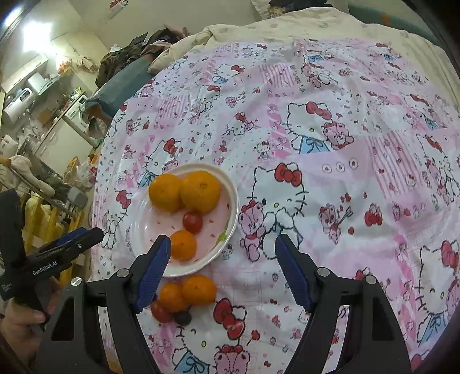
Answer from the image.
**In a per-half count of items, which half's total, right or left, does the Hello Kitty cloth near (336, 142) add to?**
Right

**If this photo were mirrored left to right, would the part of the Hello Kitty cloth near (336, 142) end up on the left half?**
Yes

